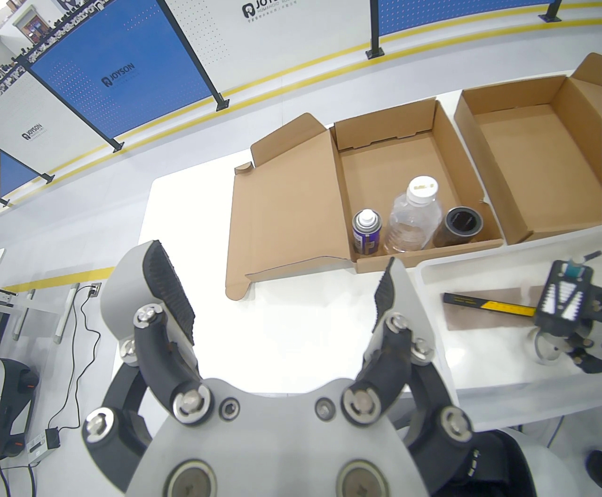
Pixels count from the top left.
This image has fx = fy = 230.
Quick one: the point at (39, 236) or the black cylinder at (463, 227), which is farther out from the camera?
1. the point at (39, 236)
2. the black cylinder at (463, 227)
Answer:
1. the point at (39, 236)
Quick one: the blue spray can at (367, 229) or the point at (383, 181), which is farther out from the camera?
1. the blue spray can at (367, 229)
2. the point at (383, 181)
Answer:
2. the point at (383, 181)
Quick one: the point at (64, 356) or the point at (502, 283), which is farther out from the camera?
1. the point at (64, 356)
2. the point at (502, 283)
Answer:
1. the point at (64, 356)
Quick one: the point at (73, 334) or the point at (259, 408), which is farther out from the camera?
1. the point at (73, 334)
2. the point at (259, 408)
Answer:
1. the point at (73, 334)
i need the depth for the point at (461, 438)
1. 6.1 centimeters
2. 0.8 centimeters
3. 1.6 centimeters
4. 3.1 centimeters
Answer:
1. 6.1 centimeters
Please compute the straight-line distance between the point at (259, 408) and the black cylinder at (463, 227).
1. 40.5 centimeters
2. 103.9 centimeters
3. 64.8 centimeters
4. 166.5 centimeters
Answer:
1. 40.5 centimeters
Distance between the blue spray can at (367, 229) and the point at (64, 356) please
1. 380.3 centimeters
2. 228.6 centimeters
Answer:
2. 228.6 centimeters
